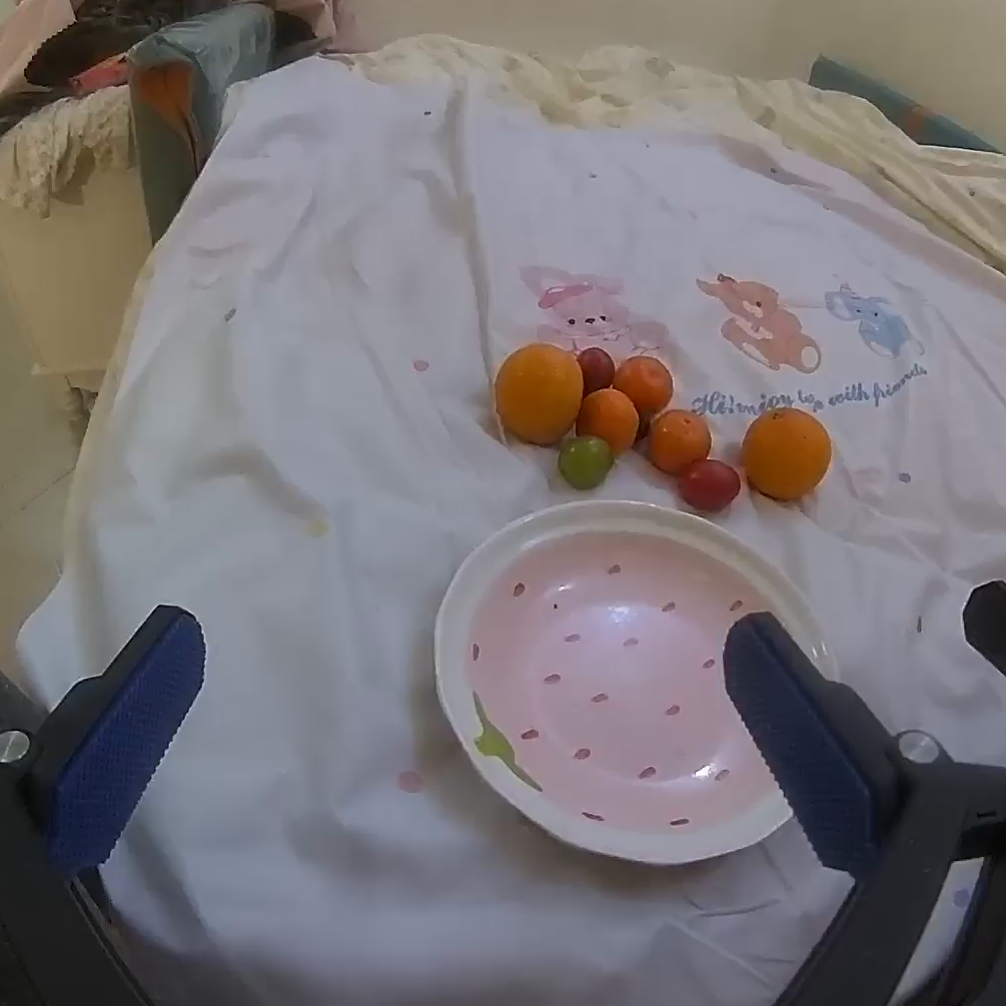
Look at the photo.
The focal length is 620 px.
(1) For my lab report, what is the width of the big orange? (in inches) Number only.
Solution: 2.2
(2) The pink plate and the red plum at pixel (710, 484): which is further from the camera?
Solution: red plum
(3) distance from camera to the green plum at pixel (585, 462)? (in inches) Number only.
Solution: 14.2
